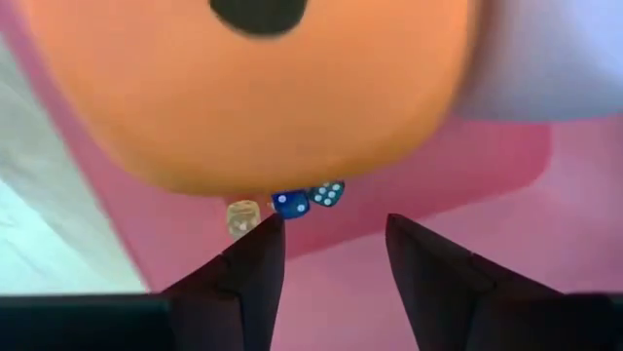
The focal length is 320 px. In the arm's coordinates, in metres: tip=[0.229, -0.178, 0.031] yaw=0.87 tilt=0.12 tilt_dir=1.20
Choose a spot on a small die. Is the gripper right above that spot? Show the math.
Small die: at (290, 201)
Where the gripper would land: (325, 191)
Gap right in the picture ~ -0.016 m
Gap up in the picture ~ 0.002 m
Picture right, in the arm's axes = (cos(yaw), sin(yaw)) = (cos(0.87), sin(0.87)) = (0.645, 0.764)
Picture up, in the arm's axes = (-sin(yaw), cos(yaw)) = (-0.764, 0.645)
Move = gap right * picture right + gap up * picture up = -0.016 * (0.645, 0.764) + 0.002 * (-0.764, 0.645) = (-0.012, -0.011) m
Target = tip + move = (0.229, -0.178) + (-0.012, -0.011) = (0.217, -0.189) m
Distance to move = sqrt((-0.012)**2 + (-0.011)**2) = 0.016 m
Lined up (within 0.02 m)? 0.016 < 0.02, so yes
